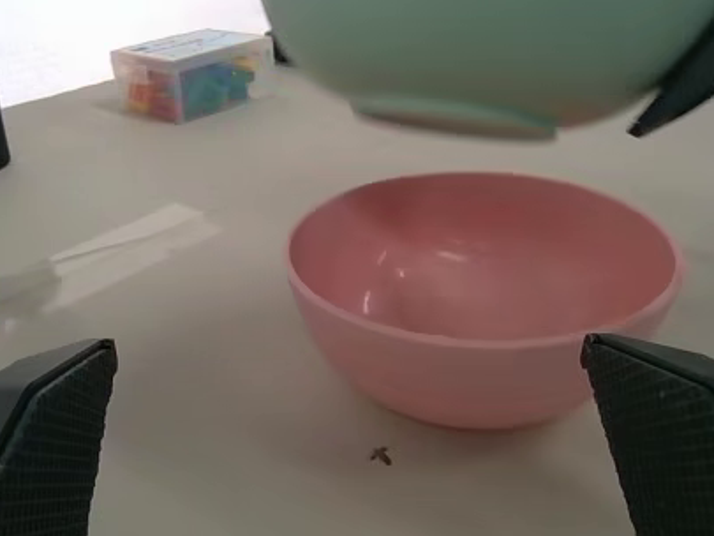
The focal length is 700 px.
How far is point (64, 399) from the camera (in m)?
0.082
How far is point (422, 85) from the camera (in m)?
0.190
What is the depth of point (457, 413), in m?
0.221
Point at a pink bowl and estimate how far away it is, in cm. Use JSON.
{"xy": [483, 298], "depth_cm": 30.2}
